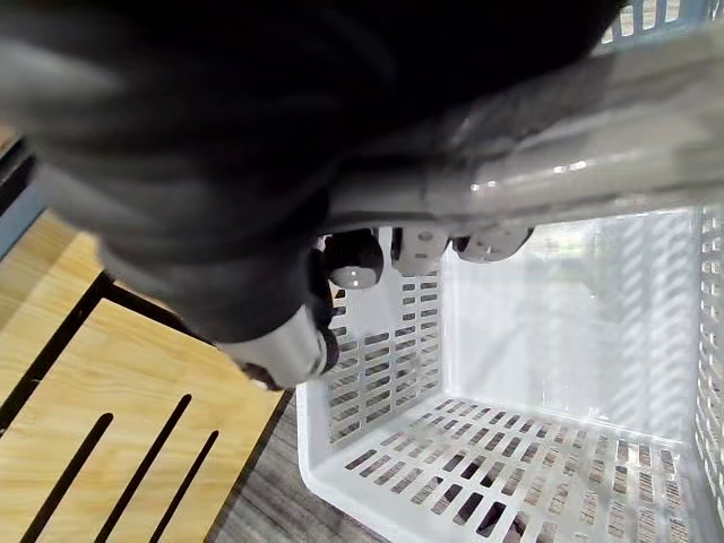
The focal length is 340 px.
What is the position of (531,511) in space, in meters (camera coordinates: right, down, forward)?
(0.109, 0.139, 0.208)

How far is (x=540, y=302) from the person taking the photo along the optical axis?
0.32m

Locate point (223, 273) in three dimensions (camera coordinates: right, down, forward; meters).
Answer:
(-0.023, -0.002, 0.061)

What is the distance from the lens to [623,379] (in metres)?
0.28

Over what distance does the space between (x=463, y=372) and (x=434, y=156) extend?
339 millimetres

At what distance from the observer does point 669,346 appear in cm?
26.5

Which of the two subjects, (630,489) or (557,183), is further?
(630,489)

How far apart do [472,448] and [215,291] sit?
0.27 meters

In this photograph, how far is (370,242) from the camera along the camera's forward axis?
0.11 meters

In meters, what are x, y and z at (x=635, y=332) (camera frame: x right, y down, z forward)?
(0.230, 0.038, 0.278)

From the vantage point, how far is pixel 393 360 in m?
0.30

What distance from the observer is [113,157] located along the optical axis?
43mm

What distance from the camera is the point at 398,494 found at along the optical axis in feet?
0.75

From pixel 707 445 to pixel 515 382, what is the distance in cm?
13.6

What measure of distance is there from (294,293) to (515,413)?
32.2 centimetres

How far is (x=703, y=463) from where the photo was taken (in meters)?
0.24

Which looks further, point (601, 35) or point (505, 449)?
point (505, 449)

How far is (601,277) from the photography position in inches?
11.32

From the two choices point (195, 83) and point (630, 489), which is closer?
point (195, 83)

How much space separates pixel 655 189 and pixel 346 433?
0.857 ft

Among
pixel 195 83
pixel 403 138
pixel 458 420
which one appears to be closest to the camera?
pixel 195 83

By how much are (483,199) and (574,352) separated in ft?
1.02

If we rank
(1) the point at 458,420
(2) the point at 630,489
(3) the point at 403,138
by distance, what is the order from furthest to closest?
1. (1) the point at 458,420
2. (2) the point at 630,489
3. (3) the point at 403,138
